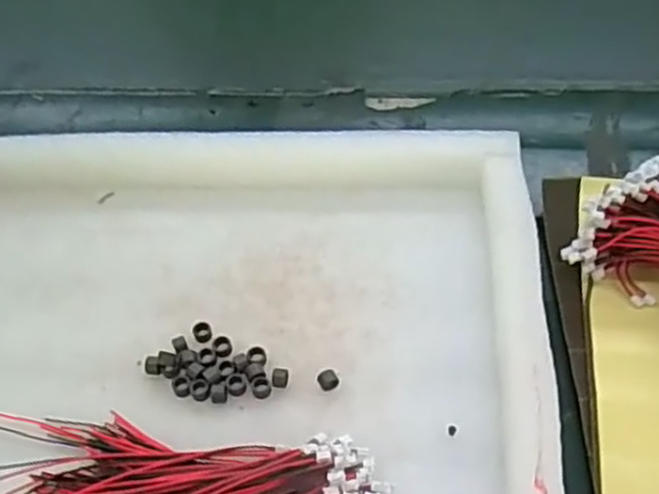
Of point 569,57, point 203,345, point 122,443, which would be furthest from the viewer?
point 569,57

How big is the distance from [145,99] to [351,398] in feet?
0.973

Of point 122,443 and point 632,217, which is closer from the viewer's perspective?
point 122,443

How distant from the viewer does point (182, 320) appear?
1.341ft

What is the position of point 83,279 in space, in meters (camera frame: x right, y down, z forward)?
(-0.142, 0.020, 0.428)

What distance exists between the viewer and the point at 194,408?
375mm

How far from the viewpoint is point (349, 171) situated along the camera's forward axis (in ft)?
1.514

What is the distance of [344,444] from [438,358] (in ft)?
0.240

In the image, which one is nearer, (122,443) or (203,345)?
(122,443)

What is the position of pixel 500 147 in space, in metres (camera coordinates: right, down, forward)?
(0.099, -0.056, 0.439)

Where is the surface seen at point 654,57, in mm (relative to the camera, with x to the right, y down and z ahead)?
(300, -171, 715)

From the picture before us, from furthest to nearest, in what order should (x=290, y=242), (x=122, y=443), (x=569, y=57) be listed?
1. (x=569, y=57)
2. (x=290, y=242)
3. (x=122, y=443)

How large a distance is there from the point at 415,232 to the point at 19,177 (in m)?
0.245

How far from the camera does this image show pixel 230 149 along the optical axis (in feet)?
1.539

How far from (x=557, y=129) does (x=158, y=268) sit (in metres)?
0.276

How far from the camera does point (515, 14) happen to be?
76.8 centimetres

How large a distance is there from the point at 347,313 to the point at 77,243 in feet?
0.553

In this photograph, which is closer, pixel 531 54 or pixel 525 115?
pixel 525 115

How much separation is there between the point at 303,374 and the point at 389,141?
156 millimetres

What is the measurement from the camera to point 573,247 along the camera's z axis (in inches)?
16.32

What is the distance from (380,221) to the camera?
0.446 m

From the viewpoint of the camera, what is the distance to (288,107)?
1.769 feet

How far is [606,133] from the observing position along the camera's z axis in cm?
50.4
